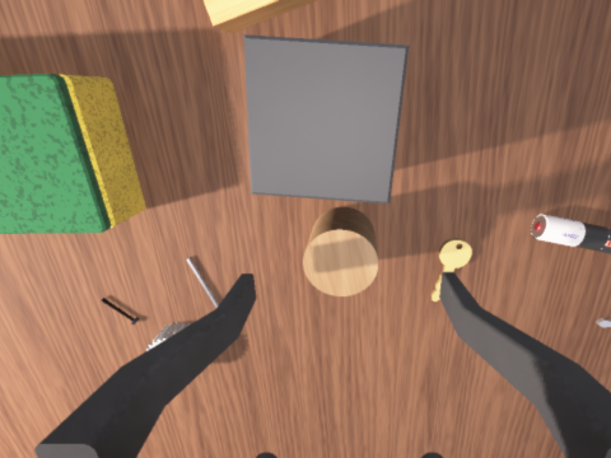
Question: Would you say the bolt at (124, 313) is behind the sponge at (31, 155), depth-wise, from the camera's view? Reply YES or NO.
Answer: YES

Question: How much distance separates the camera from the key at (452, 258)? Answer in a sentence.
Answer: I'd estimate 189mm.

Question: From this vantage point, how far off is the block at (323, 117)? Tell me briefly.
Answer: 120mm from the camera.

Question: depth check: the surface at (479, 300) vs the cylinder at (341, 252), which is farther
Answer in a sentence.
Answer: The surface at (479, 300) is more distant.

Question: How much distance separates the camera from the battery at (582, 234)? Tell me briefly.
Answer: 161mm.

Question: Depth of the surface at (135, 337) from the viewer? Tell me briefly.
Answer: Maybe 253mm.

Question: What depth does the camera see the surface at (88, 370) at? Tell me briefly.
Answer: Somewhere near 273mm.

